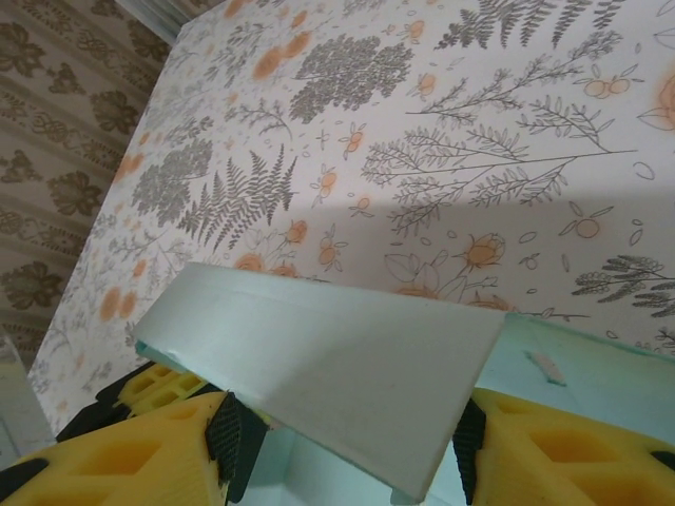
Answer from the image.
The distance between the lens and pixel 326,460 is 21.8 cm.
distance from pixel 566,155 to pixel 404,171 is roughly 9.4 cm
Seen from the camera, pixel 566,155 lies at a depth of 20.4 cm.
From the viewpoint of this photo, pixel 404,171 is 26.3 cm away.
